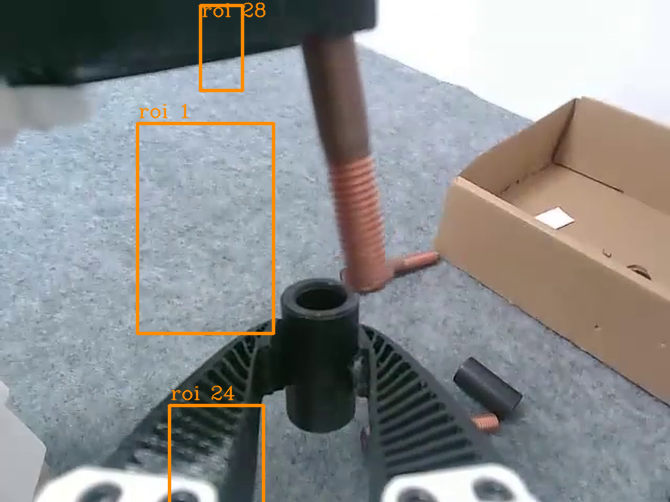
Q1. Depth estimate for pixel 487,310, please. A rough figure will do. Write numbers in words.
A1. Three hundred sixteen millimetres.

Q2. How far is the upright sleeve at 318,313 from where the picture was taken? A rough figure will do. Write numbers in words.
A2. One hundred sixteen millimetres.

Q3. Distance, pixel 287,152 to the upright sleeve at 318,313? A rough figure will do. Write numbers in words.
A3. Three hundred thirty-eight millimetres.

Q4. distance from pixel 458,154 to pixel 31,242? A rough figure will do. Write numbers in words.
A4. Three hundred fifty-eight millimetres.

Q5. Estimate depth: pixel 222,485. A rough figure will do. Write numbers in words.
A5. Seventy-seven millimetres.

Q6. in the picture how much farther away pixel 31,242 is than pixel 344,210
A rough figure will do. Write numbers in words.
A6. Two hundred twenty-eight millimetres.

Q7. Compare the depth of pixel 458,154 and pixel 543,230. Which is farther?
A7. Pixel 458,154.

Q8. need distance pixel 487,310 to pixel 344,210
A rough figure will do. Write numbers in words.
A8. Two hundred thirty-three millimetres.

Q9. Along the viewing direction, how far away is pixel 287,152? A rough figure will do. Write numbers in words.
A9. Four hundred thirty-three millimetres.

